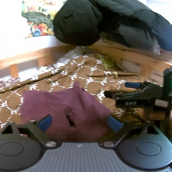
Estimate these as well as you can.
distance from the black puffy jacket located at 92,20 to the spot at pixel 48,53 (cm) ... 35.4
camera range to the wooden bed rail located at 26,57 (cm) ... 48.5
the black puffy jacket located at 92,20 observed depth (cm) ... 36.2
